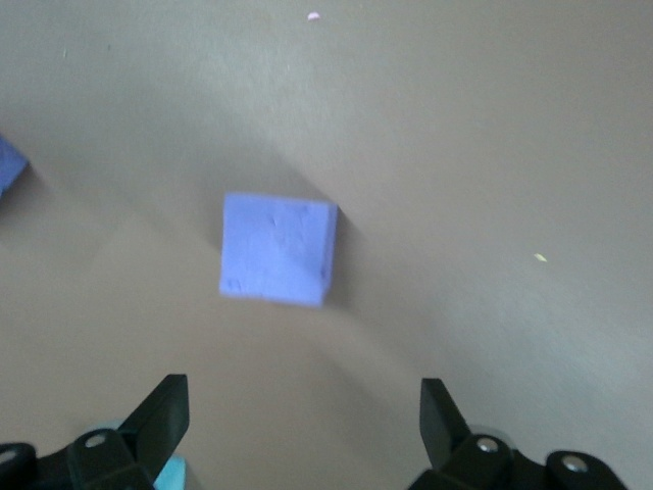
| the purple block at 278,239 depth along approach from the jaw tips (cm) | 7.2 |
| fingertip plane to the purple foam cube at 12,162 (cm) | 13.4 |
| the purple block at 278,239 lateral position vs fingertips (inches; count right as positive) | -0.8 |
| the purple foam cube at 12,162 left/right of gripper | left |
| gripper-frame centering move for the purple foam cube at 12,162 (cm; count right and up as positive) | -22.3, 11.4 |
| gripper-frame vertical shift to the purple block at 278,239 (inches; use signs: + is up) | 2.4 |
